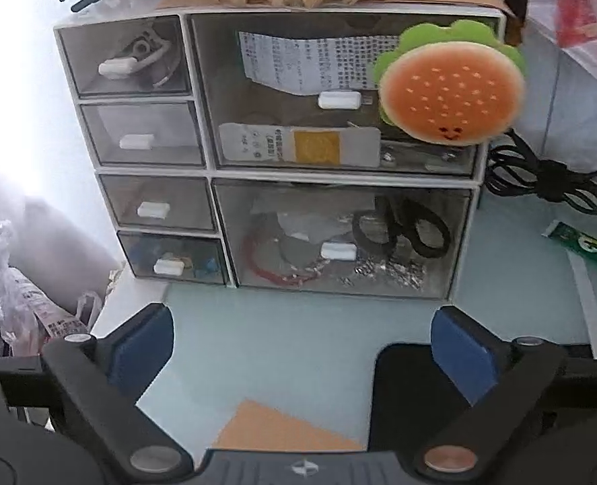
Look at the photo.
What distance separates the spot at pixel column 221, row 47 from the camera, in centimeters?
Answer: Roughly 22.6cm.
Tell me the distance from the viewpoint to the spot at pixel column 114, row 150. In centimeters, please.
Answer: 27.0cm.
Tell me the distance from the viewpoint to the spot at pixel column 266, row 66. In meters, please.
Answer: Roughly 0.232m.
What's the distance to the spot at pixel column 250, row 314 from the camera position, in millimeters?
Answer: It's about 315mm away.
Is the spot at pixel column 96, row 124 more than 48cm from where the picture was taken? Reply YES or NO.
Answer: NO.
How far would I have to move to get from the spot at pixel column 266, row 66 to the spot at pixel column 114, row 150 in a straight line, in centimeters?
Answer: Somewhere around 10.4cm.
